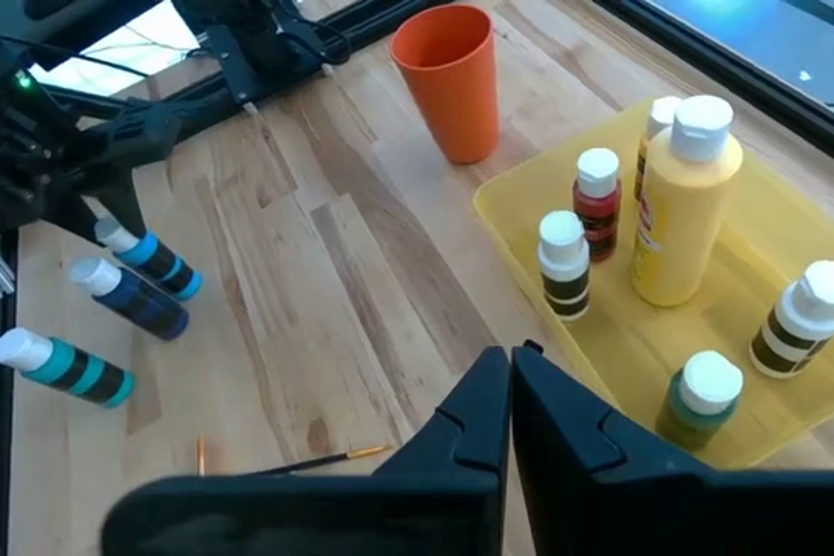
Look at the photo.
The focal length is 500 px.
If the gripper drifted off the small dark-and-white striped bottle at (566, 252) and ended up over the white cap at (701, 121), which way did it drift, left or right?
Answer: right
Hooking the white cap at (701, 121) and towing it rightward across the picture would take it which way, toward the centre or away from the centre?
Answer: away from the centre
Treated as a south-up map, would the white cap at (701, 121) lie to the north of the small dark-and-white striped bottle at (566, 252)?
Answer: no
